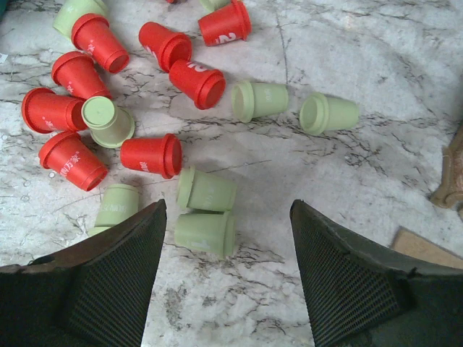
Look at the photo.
the red pod seen at column 94, row 37 lateral displacement = left: 0.111 m
tool tip to the red pod seen at column 94, row 37 along axis = 0.158 m
